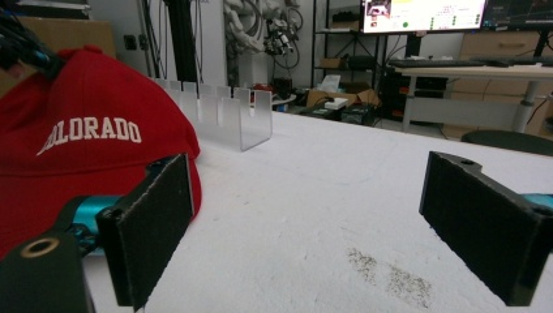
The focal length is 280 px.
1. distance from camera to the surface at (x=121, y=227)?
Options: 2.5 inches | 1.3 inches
2.5 inches
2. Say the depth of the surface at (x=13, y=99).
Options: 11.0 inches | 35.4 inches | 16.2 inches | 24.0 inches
11.0 inches
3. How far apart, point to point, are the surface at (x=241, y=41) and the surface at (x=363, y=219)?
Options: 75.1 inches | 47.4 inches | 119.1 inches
119.1 inches
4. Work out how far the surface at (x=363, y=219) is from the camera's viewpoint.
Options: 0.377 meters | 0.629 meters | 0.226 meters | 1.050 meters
0.226 meters
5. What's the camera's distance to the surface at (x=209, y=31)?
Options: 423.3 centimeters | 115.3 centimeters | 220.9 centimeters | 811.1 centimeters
220.9 centimeters
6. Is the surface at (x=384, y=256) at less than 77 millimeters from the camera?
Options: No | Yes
No
